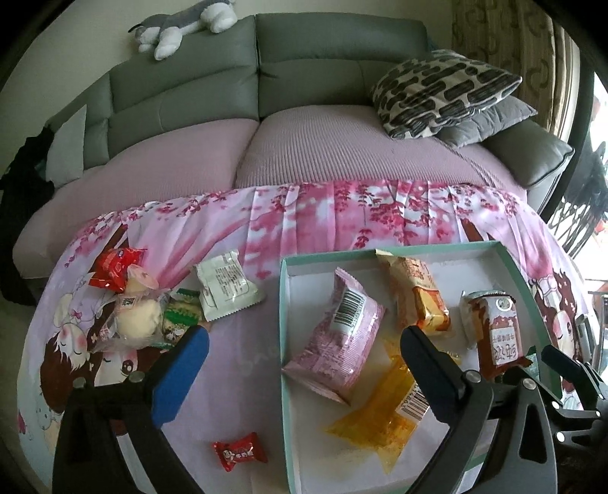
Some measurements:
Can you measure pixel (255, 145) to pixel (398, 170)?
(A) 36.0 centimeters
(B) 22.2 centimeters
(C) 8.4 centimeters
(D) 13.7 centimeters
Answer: A
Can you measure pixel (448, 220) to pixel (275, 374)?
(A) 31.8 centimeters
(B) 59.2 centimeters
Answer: A
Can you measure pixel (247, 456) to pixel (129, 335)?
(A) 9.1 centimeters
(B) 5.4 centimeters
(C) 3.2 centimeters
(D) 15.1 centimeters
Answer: D
